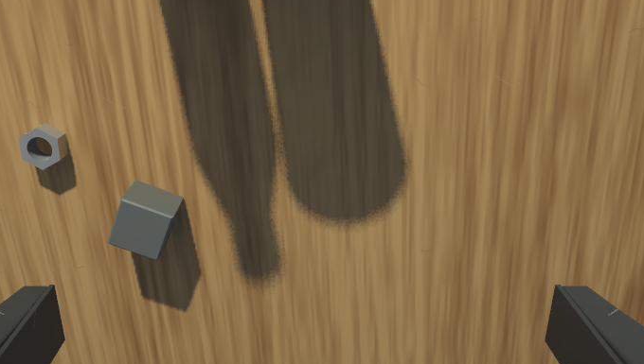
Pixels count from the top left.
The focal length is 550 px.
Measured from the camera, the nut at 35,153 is 14.3 inches away.
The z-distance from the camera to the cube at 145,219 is 13.9 inches.
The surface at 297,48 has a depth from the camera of 13.9 inches.
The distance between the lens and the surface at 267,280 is 16.3 inches.
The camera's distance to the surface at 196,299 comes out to 16.5 inches.
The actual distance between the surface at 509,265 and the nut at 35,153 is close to 13.6 inches.
